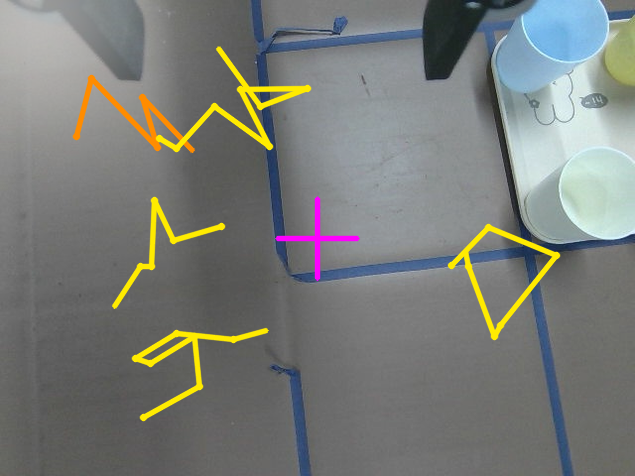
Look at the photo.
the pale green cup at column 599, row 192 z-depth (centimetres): 45.6
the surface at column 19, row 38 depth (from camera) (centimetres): 47.1
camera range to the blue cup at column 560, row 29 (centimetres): 44.5
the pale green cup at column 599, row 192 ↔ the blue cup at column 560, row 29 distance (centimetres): 16.5
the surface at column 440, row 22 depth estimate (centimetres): 12.5
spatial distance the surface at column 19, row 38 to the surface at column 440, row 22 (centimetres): 50.5
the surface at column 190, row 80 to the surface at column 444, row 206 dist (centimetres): 28.8
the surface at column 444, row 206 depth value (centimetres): 45.8
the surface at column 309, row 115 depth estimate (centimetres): 46.7
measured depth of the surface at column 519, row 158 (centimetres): 46.6
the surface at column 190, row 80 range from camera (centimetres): 46.9
